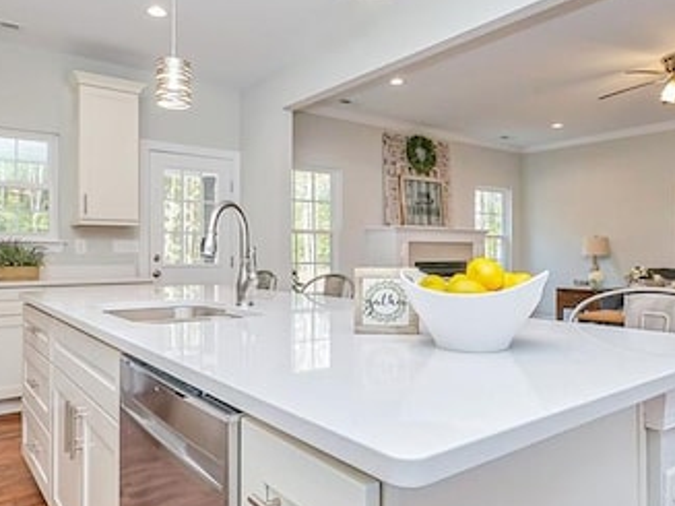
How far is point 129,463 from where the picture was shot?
129 centimetres

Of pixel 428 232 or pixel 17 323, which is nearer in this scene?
pixel 17 323

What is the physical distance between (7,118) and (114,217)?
101cm

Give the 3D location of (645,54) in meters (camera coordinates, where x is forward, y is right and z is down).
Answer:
(4.30, 2.38, -1.53)

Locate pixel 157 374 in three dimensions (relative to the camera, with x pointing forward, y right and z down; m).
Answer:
(1.18, -0.37, 0.25)

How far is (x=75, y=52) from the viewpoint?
14.3 ft

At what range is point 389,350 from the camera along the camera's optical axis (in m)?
1.19

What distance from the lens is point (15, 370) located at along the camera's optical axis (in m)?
3.78

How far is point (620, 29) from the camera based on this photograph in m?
3.83

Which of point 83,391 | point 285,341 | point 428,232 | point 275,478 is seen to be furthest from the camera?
point 428,232

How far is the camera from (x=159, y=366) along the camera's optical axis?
1.15 metres

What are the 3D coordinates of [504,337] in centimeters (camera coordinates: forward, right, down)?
(116, 34, 17)

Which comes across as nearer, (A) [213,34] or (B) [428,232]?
(A) [213,34]

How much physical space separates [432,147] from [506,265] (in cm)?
234

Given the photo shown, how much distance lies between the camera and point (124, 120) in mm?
4426

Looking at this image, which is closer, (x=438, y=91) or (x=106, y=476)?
(x=106, y=476)

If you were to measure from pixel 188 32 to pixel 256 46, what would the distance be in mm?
503

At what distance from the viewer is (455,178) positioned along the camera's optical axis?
740 cm

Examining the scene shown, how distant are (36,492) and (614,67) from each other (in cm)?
492

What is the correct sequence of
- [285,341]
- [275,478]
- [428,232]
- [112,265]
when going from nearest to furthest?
[275,478], [285,341], [112,265], [428,232]

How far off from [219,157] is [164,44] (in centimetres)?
122

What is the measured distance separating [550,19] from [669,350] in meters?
2.97

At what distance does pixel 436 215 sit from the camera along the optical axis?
711 centimetres
